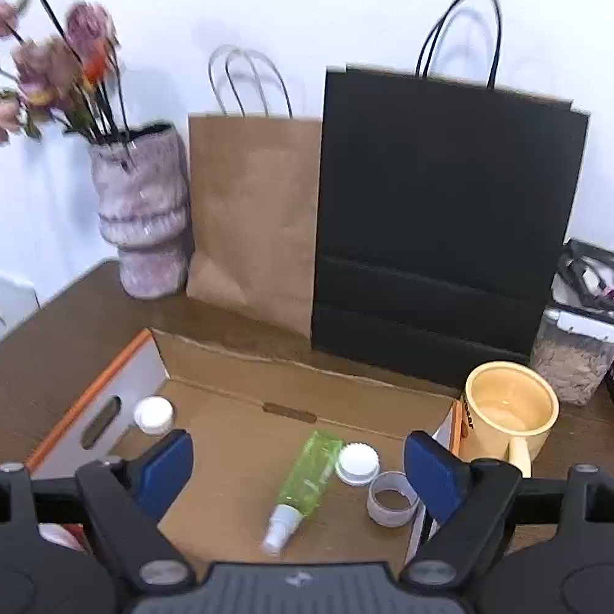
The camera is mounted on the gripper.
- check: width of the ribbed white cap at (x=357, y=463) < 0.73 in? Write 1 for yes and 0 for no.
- 0
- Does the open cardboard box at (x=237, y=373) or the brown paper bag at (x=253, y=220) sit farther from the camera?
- The brown paper bag.
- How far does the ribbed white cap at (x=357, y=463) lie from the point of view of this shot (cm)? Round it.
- 41 cm.
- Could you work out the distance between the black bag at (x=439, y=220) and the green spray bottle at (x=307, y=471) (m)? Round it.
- 0.27 m.
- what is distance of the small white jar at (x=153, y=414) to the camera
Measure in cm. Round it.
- 45 cm.
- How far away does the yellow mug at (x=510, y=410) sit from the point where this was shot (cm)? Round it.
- 43 cm.
